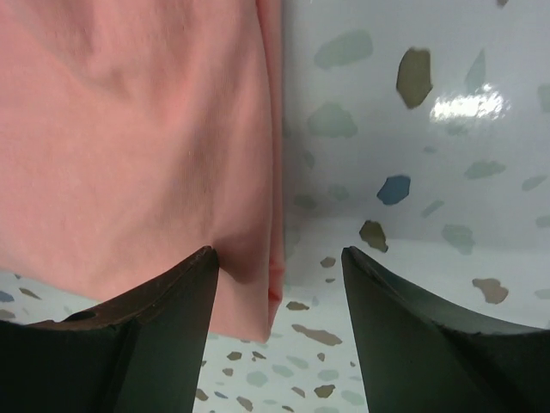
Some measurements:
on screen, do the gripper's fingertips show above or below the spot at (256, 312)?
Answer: Above.
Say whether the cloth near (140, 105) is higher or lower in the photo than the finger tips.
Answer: Higher.
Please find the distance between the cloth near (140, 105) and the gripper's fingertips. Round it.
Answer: 9 centimetres.
